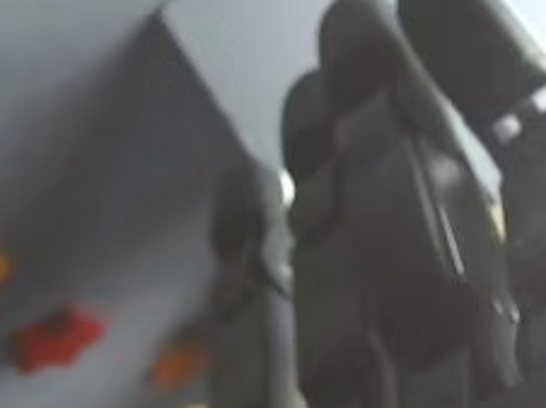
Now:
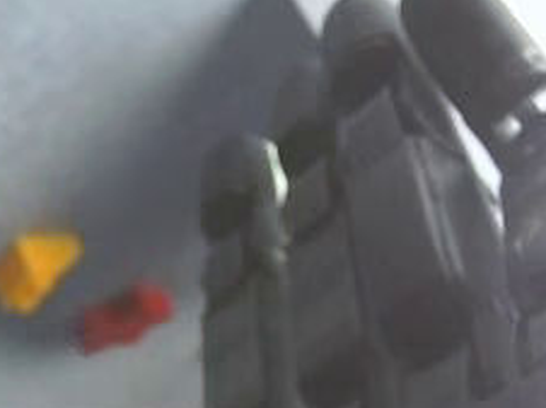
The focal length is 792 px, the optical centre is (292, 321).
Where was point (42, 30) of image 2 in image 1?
out of view
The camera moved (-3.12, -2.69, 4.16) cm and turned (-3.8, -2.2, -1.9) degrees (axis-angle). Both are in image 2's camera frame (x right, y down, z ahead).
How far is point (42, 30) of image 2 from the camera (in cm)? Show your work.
Same point in image 1: out of view, so can't triangulate
Depth ~ 24.9 cm
